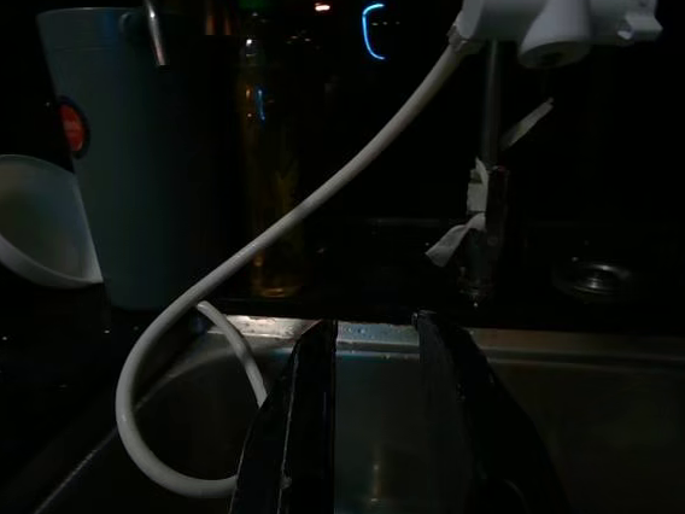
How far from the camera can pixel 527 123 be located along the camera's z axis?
41.2cm

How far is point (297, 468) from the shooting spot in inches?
2.63

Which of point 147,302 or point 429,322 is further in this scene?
point 147,302

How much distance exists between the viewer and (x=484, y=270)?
42.2 centimetres

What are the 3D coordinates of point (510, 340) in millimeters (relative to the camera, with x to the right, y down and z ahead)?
(136, 68, 394)

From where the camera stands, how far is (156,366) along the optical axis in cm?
38.4

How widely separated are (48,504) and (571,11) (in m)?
0.381

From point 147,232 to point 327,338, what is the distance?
13.76 inches

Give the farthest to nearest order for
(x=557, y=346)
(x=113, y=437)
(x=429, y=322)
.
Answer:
(x=557, y=346) > (x=113, y=437) > (x=429, y=322)

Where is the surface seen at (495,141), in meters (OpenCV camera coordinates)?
(0.125, -0.094, 0.400)

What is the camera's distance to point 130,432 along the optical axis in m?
0.282

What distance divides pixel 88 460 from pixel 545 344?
13.19 inches

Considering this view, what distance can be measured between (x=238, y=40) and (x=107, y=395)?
0.942ft

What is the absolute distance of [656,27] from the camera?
247 millimetres

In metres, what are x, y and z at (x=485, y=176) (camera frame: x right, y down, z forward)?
(0.117, -0.065, 0.397)

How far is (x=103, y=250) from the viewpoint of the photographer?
419mm

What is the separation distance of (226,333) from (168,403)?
0.250 ft

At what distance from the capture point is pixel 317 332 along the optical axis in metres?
0.098

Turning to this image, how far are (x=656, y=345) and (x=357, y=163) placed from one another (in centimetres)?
27.1

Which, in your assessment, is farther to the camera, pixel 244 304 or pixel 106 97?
pixel 244 304

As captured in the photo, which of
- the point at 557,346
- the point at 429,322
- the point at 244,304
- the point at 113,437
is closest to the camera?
the point at 429,322

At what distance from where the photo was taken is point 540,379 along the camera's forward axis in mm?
378
